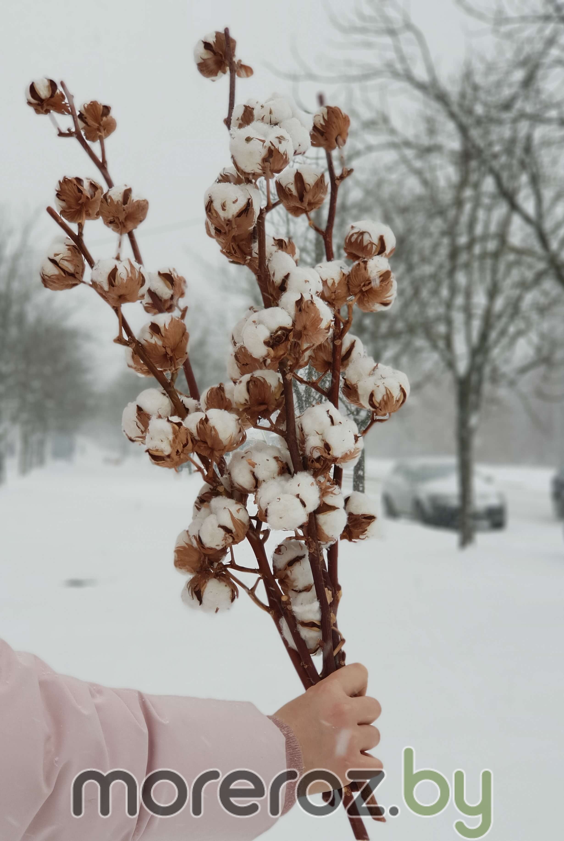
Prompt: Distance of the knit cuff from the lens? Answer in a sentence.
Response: The knit cuff appears at a camera distance of 85.5 cm.

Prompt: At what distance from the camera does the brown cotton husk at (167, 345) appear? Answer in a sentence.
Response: The scene depth at the brown cotton husk at (167, 345) is 82.9 cm.

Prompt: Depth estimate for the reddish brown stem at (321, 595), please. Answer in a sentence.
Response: The distance from the camera to the reddish brown stem at (321, 595) comes out to 83.8 cm.

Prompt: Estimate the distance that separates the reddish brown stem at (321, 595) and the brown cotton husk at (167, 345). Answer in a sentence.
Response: A string stretched from the reddish brown stem at (321, 595) to the brown cotton husk at (167, 345) would measure 25.5 cm.

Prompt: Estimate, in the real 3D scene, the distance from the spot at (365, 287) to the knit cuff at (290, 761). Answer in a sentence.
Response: The distance from the spot at (365, 287) to the knit cuff at (290, 761) is 42.5 cm.

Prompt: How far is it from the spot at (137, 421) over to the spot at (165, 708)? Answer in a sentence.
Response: A string stretched from the spot at (137, 421) to the spot at (165, 708) would measure 25.5 cm.

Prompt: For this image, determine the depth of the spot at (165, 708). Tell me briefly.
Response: The depth of the spot at (165, 708) is 84.8 cm.

